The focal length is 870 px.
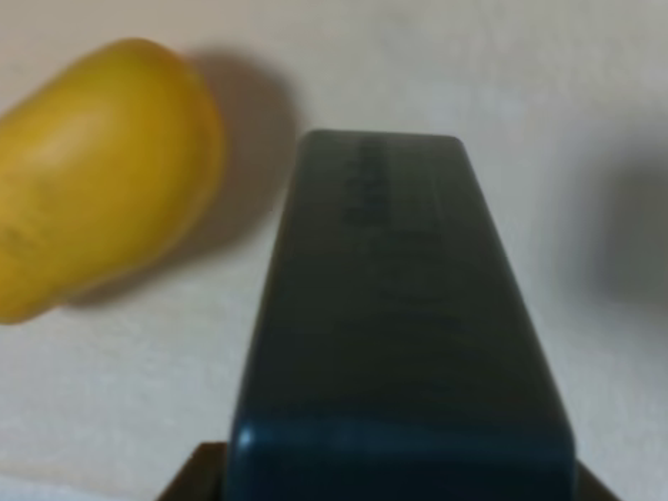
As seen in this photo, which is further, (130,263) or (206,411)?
(206,411)

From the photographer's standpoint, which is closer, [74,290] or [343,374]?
[343,374]

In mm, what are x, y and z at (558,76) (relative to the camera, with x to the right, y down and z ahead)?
(69, -54, 271)

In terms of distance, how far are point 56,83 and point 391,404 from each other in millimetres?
192

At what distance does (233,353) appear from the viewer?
323 millimetres

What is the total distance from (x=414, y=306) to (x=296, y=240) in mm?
25

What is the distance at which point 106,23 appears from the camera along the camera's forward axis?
28.7 centimetres

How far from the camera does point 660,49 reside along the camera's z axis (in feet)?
0.865

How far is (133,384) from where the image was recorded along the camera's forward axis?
335 millimetres

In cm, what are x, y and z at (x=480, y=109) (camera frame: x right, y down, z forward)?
(4.6, -4.5, 27.8)

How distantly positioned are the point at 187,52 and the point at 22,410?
0.527 ft

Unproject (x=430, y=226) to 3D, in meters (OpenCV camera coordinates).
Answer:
(0.015, -0.004, 0.132)

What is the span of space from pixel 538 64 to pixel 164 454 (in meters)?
0.203

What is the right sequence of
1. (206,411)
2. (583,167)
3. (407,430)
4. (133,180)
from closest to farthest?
(407,430)
(133,180)
(583,167)
(206,411)

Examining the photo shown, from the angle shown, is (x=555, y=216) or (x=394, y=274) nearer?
(x=394, y=274)

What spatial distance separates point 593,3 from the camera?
262 mm

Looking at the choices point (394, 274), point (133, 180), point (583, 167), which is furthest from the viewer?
point (583, 167)

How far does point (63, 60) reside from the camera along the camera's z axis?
29.3 cm

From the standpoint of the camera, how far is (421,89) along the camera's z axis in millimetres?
278

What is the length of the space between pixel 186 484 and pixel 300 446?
20mm

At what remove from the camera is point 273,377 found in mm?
92

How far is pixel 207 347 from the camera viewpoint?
1.062 feet

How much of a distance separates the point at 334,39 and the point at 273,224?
66 mm
